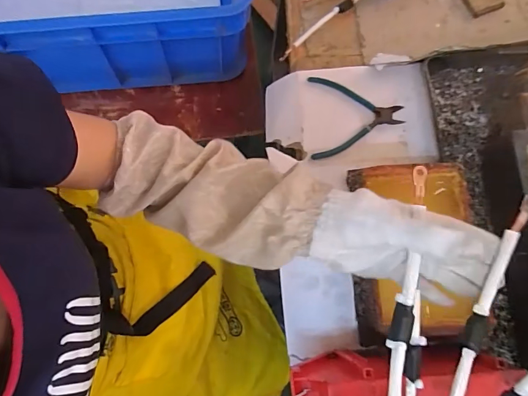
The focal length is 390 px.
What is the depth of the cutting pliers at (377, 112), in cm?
57.5
